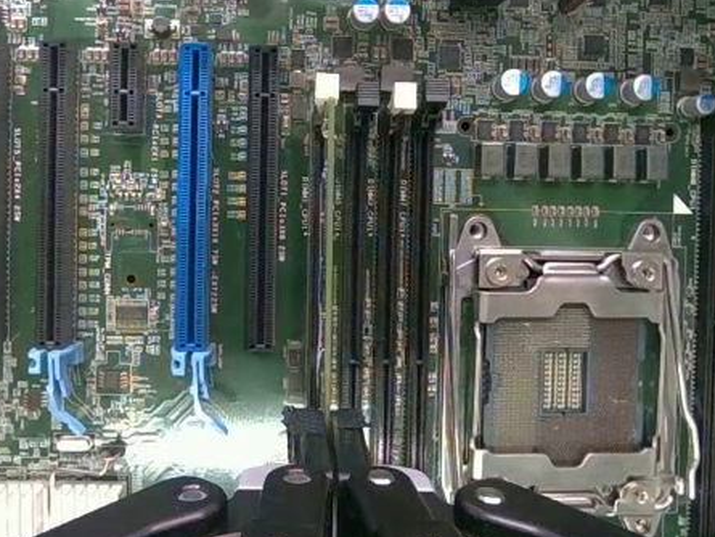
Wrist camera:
What's the distance from my viewpoint to the processor socket at x=569, y=359?

0.206m or so.

What's the depth to the ram at x=330, y=256?

About 0.194m.

is the camera less than 0.3m away from the surface at x=508, y=311

yes

how far away is the processor socket at x=569, y=359 from the ram at x=330, y=256

About 0.082m apart.

How much distance separates the camera from the surface at x=343, y=360?

Looks like 0.198m.

